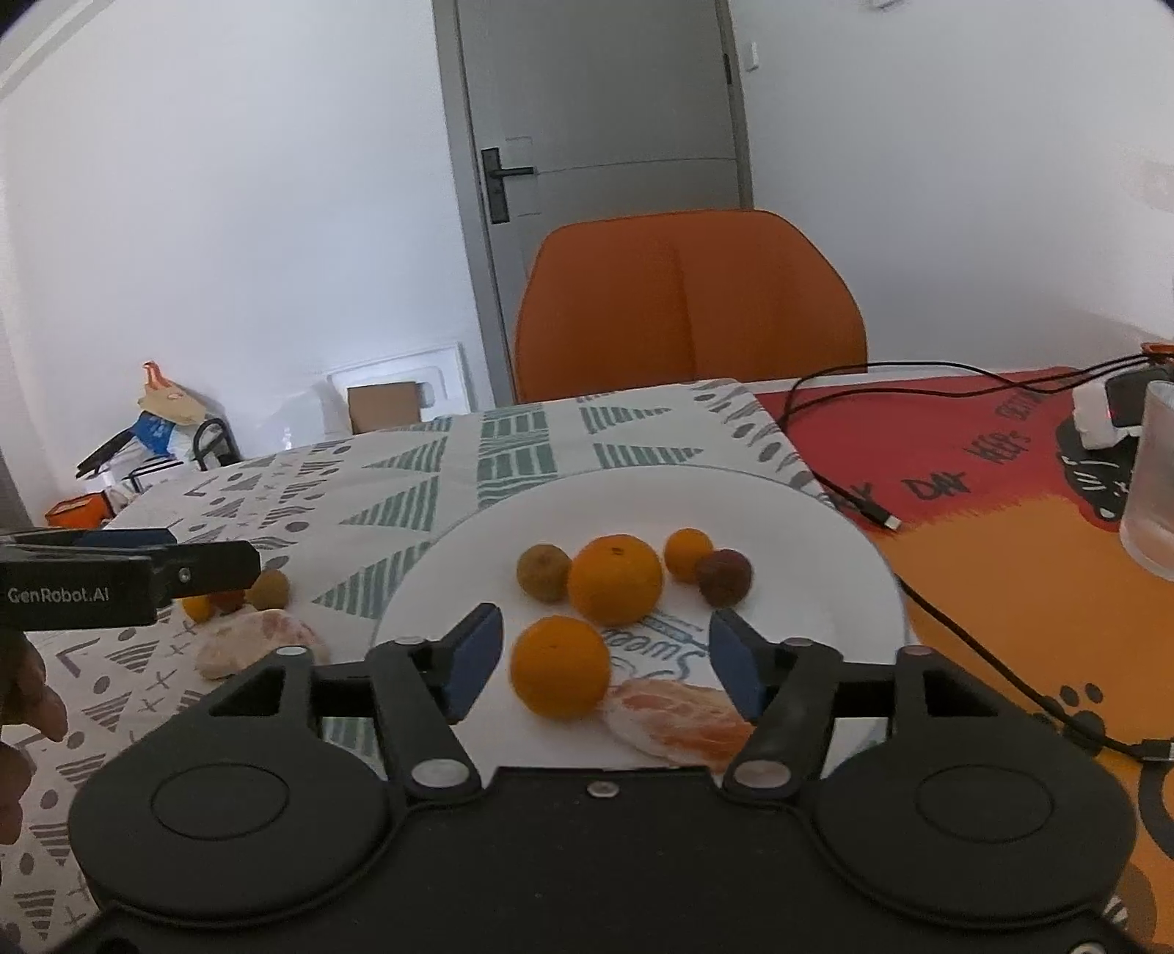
left or right: which way does the brown longan go to reach the white plate seen at (x=808, y=536)?
right

Depth from the camera, the peeled citrus segment as reference: is the brown longan farther or closer?
farther

to bring the peeled citrus segment to the small kumquat, closer to camera or farther from camera?
farther

To get to the brown longan in this view, which way must the dark red lychee slide, left or right?
left

In the image, to move the white plate seen at (x=808, y=536) to the peeled citrus segment, is the direction down or up?
down

